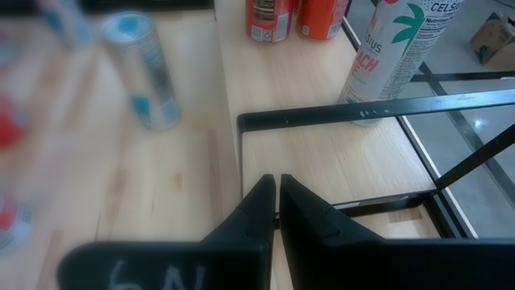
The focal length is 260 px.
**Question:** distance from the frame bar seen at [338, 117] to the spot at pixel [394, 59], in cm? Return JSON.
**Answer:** {"result_cm": 13.3}

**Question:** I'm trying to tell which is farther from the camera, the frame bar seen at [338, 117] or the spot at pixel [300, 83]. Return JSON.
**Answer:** {"result": "spot at pixel [300, 83]"}

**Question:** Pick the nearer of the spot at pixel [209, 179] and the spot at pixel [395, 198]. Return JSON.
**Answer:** {"result": "spot at pixel [395, 198]"}

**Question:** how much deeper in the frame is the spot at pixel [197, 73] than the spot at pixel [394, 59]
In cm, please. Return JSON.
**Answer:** {"result_cm": 18.5}

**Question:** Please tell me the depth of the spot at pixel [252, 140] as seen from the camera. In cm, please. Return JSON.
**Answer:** {"result_cm": 28.4}

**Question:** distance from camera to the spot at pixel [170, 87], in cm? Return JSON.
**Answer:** {"result_cm": 30.6}

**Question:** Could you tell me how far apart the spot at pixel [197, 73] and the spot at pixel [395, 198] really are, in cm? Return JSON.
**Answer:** {"result_cm": 31.8}

